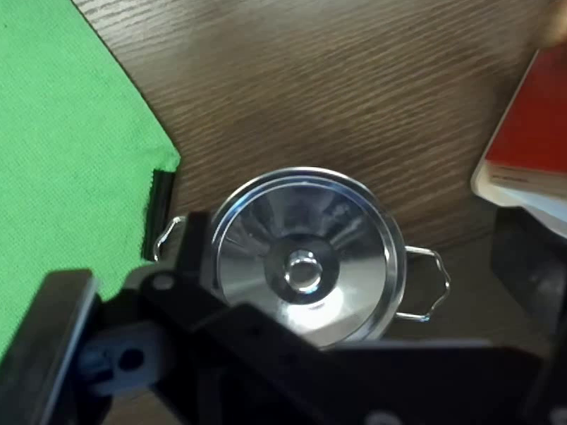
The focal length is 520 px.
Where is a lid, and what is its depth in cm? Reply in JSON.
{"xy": [324, 220], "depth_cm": 25.8}
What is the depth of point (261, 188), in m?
0.254
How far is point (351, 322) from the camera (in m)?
0.263
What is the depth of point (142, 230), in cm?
28.5
